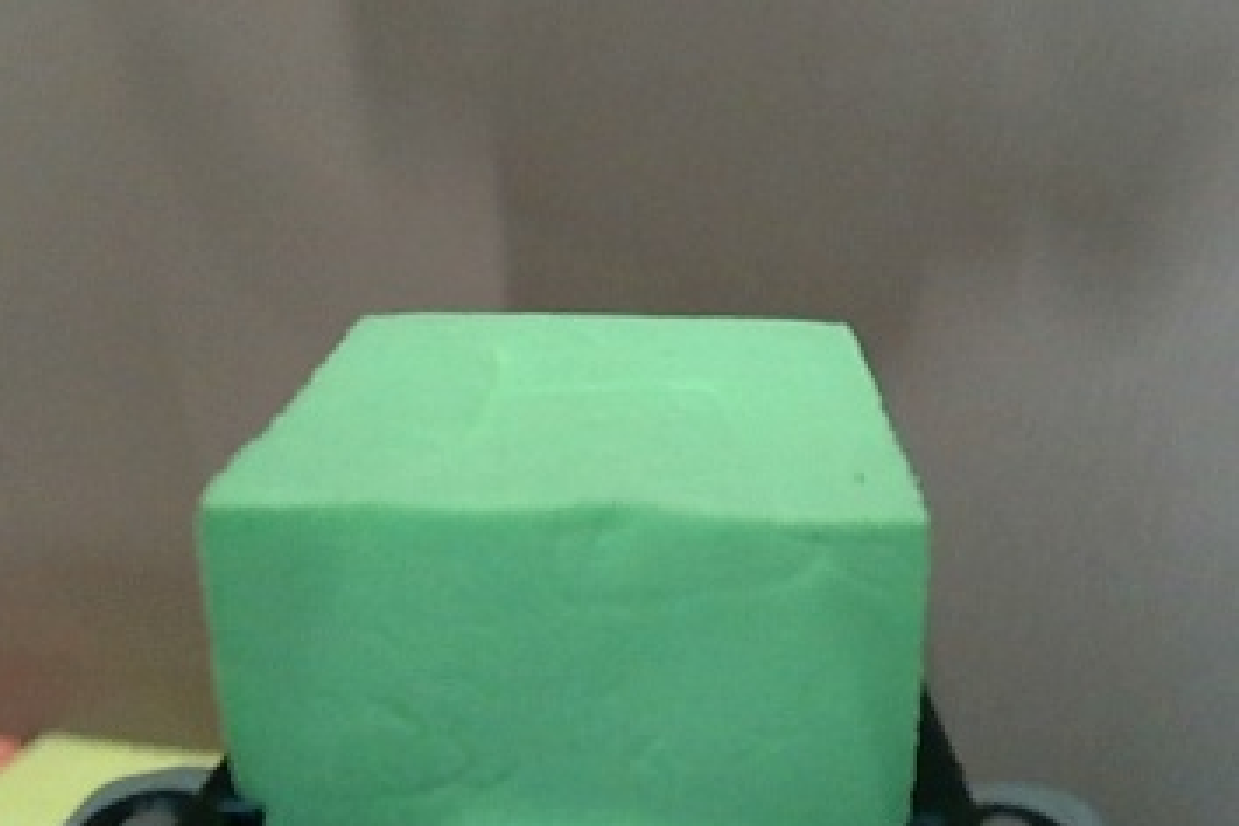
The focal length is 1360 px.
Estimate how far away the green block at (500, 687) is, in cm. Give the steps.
Actual size ≈ 5.7 cm
Endpoints: (218, 687), (918, 687)
Size in the image = 918 − 218 = 700 px
Distance from the camera = focal length × actual size ÷ size in the image = 1360 × 5.7 ÷ 700 = 11.1 cm
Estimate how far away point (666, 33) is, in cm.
22.2
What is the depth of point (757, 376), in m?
0.139
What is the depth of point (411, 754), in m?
0.110
